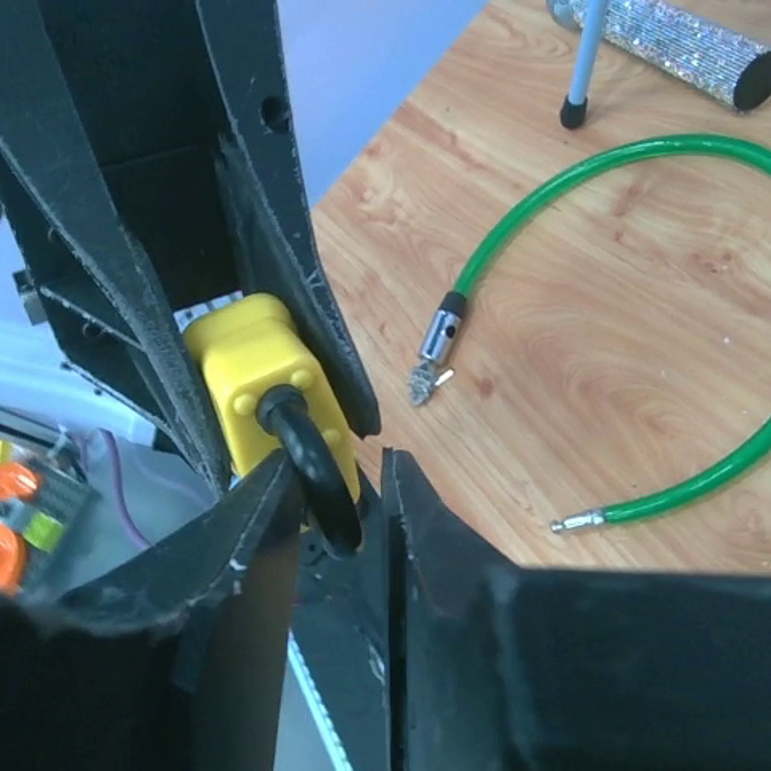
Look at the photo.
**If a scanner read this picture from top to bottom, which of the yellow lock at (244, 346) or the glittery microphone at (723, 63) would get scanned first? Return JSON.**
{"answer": "the glittery microphone"}

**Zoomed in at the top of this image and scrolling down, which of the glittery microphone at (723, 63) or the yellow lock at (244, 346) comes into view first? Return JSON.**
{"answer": "the glittery microphone"}

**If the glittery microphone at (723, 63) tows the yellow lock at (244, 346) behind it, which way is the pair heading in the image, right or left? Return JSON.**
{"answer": "right"}

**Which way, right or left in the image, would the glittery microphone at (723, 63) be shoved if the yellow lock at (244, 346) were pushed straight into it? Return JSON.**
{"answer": "right"}

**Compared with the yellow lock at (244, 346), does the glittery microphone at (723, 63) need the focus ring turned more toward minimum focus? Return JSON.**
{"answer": "no"}

